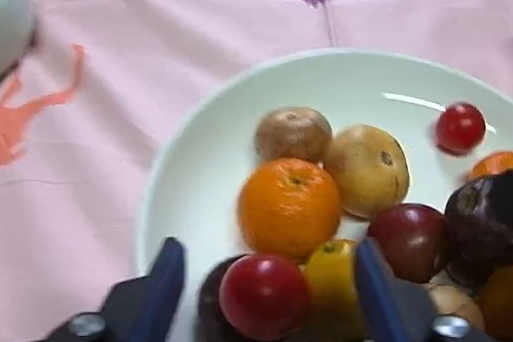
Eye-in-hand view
Tell me how far into the scene the red tomato near column 261, row 291 sits, measured from the camera. (in centimeters) Tell me briefly. About 12.0cm from the camera.
Before I do anything, I need to know how wide the red tomato near column 261, row 291 is. (in centimeters) Tell me briefly. Maybe 2.9cm.
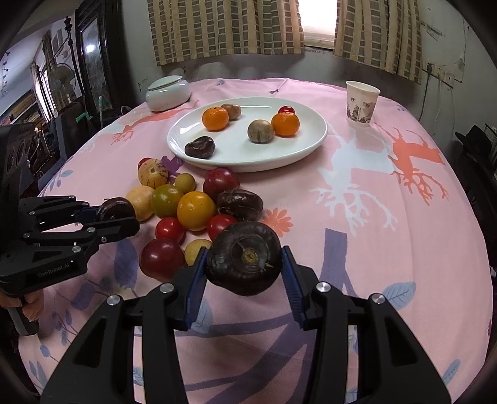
Tell me how far into the scene the dark purple fruit near column 244, row 257 sits, measured from the camera. (in centimeters) Tell me briefly. About 10.4cm from the camera.
Before I do anything, I need to know how wide the dark purple fruit near column 244, row 257 is. (in centimeters) Tell me briefly. Maybe 4.3cm.
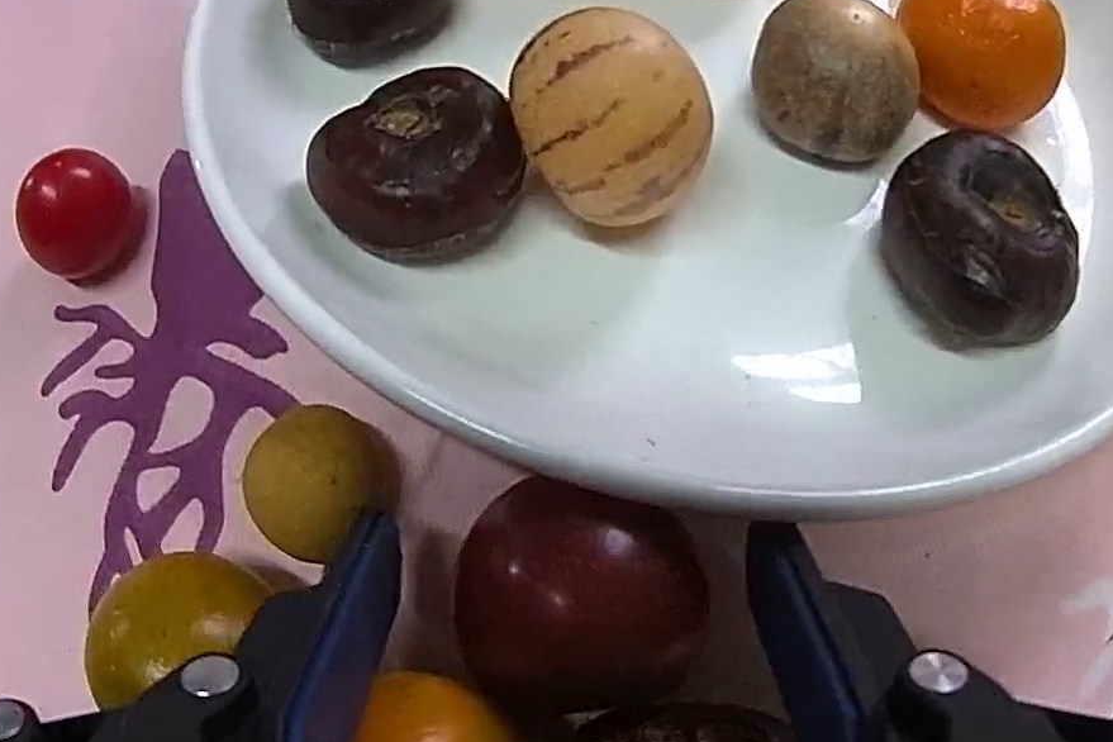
Tell me how far into the scene the red tomato near column 79, row 217 sits, measured from the camera. (in centimeters) Tell me briefly. About 14.5cm from the camera.
